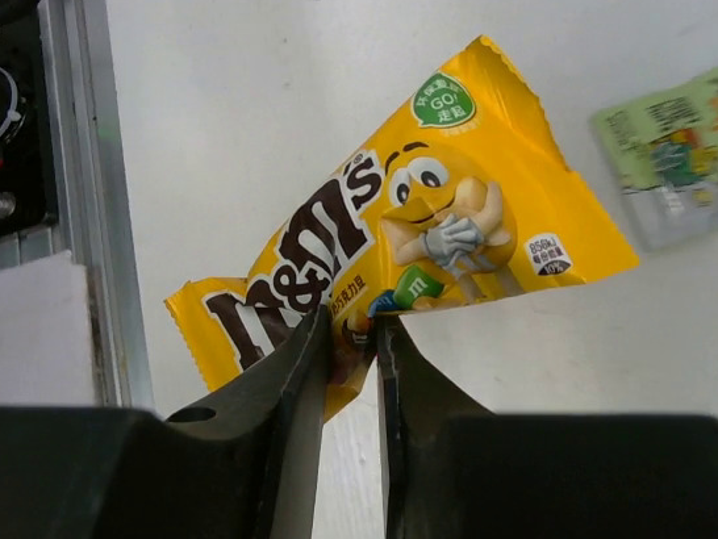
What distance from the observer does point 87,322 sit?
0.367m

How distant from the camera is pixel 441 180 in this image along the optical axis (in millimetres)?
116

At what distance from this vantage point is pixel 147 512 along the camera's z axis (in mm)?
38

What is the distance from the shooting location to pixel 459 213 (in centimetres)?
11.4

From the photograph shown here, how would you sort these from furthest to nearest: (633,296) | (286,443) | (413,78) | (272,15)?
(272,15) → (413,78) → (633,296) → (286,443)

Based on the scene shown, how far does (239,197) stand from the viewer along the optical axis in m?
0.348

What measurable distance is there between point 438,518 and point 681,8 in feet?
1.155

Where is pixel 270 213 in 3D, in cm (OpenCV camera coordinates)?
(-5.8, -3.7, 34.0)

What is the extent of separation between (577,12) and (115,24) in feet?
1.101

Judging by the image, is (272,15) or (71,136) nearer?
(272,15)

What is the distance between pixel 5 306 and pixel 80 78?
183 millimetres

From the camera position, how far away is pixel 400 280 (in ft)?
0.394

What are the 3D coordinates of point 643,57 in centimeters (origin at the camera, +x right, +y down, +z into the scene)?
(16.6, -12.4, 29.0)

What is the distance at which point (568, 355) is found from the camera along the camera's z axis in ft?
0.921

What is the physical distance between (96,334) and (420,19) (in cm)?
30.9

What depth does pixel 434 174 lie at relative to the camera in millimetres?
117

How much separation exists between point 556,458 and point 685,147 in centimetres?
30.4

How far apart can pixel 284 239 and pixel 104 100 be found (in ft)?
1.066

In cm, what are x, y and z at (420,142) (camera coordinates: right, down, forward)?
(1.4, -3.0, 11.9)

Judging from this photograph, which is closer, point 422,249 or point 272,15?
point 422,249

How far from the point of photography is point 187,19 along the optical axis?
14.93 inches

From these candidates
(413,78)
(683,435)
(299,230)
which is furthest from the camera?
(413,78)

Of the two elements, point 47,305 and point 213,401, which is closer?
point 213,401
